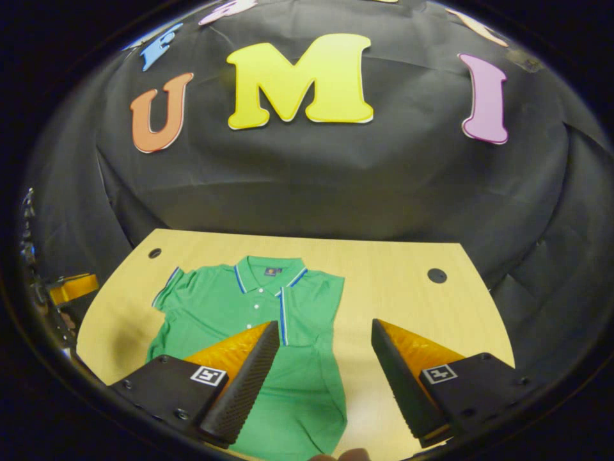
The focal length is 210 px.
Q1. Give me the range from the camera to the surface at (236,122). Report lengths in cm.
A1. About 42.9cm

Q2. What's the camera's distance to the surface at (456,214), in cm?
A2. About 46.2cm

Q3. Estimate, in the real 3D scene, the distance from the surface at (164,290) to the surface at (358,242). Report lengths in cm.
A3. About 55.6cm

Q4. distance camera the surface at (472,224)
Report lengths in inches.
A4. About 18.3in

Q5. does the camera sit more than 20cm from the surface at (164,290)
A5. Yes

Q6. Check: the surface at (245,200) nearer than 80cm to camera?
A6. Yes

